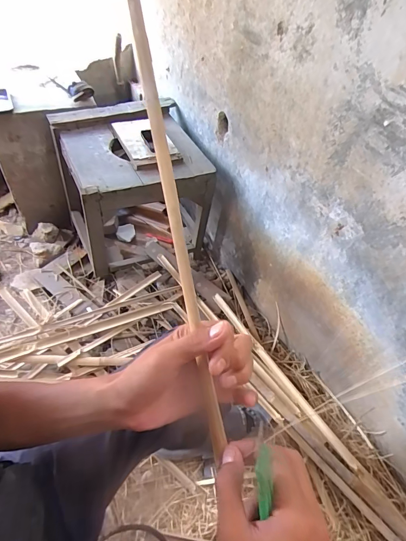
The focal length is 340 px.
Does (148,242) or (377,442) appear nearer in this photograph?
(377,442)

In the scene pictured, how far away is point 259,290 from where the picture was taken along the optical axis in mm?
1219

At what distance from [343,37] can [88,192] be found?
707 millimetres

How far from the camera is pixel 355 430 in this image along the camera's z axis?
94.4 cm

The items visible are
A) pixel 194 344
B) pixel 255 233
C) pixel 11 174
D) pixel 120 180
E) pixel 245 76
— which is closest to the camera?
pixel 194 344

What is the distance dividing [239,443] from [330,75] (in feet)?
2.285

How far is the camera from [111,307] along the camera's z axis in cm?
111.9

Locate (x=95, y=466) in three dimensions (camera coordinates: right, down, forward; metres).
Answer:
(-0.154, 0.281, 0.502)

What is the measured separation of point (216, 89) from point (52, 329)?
34.74 inches

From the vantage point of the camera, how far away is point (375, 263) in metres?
0.731

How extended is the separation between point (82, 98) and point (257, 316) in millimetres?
988

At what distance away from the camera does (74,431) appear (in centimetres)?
36.4

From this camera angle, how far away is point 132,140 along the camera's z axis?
1.094 m

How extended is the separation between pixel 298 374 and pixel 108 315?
0.632 metres

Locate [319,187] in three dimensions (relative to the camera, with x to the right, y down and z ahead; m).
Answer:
(0.276, -0.197, 0.799)

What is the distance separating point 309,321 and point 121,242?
0.805m

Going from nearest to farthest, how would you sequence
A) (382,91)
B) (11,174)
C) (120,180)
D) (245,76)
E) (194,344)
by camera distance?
(194,344), (382,91), (245,76), (120,180), (11,174)

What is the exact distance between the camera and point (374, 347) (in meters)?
0.820

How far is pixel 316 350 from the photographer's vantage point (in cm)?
104.6

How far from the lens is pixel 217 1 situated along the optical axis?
89.8 cm

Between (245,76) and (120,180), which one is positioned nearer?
(245,76)

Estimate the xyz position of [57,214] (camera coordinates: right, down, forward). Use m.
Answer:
(-0.586, -0.225, 1.370)
